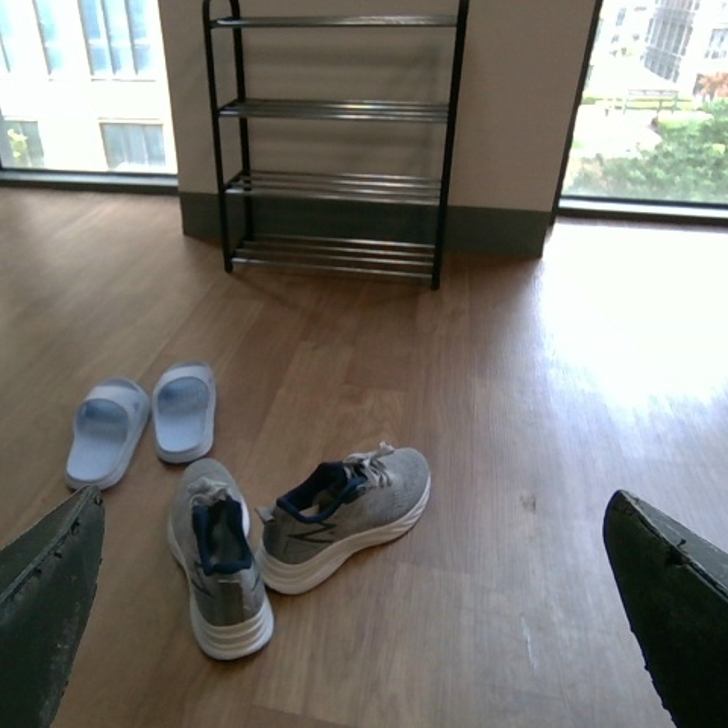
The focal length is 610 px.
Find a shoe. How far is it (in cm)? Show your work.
Location: (357, 504)
Edge pixels: (315, 471), (361, 548)
Apparent size = sqrt((361 - 315)^2 + (548 - 471)^2) = 90 px
Physical size ≈ 10.5 cm
Distance from the camera = focal length * physical size / apparent size = 610 * 10.5 / 90 = 71.2 cm
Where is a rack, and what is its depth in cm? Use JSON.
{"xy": [249, 185], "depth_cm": 142.9}
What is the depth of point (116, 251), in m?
1.48
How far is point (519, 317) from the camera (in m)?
1.20
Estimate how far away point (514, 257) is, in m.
1.44
